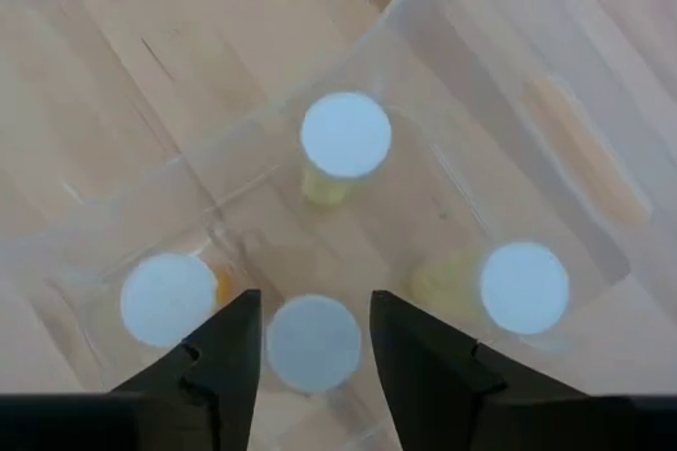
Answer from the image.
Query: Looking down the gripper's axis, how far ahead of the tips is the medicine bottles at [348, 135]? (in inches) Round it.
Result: About 1 in
